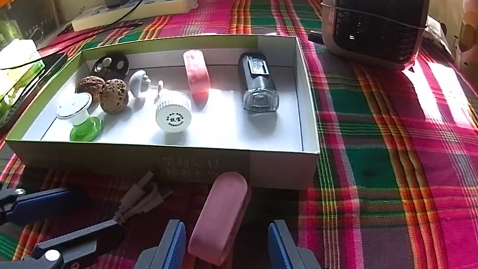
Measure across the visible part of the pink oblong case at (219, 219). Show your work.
True size ~ 4.9 cm
Endpoints: (203, 260), (239, 173)
Size in pixels = sqrt((239 - 203)**2 + (260 - 173)**2) = 94 px
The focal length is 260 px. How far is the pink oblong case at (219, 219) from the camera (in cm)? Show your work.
Distance = focal length * true size / size in pixels = 260 * 4.9 / 94 = 13.6 cm
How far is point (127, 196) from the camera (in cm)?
15.2
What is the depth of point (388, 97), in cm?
21.4
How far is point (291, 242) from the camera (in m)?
0.10
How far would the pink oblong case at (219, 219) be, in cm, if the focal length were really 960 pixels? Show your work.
Distance = focal length * true size / size in pixels = 960 * 4.9 / 94 = 50.0 cm
